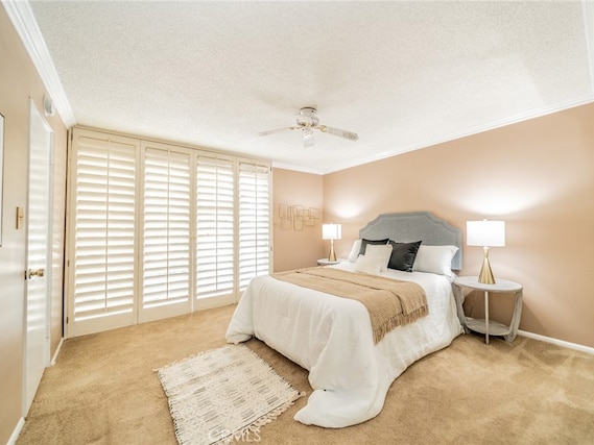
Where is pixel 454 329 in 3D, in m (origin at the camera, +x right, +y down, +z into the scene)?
(1.70, 1.15, 2.68)

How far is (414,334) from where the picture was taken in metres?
2.28

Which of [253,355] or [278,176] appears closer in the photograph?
[253,355]

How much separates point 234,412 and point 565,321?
3135mm

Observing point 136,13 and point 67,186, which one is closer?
point 136,13

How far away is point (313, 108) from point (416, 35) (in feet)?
3.70

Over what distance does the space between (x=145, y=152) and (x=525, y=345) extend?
4920mm

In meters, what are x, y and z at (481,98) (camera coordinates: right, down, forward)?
(1.79, -1.20, 2.40)

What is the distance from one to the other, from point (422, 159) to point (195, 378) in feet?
12.3

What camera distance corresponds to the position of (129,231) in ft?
11.1

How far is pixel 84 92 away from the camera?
244 cm

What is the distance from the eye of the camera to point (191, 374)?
2210 millimetres

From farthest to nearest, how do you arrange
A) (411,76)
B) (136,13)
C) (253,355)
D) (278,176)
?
1. (278,176)
2. (253,355)
3. (411,76)
4. (136,13)

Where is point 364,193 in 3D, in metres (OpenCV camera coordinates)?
(1.23, -0.52, 4.52)

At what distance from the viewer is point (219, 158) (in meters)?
4.08

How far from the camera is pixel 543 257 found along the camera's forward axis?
2.54 metres

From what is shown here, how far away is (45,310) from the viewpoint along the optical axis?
229 centimetres

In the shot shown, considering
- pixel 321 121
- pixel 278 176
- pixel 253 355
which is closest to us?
pixel 253 355

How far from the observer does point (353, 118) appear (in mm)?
2851

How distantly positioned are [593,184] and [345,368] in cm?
282

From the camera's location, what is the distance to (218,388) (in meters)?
2.01

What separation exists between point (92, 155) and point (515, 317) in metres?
5.00

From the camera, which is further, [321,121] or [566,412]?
[321,121]
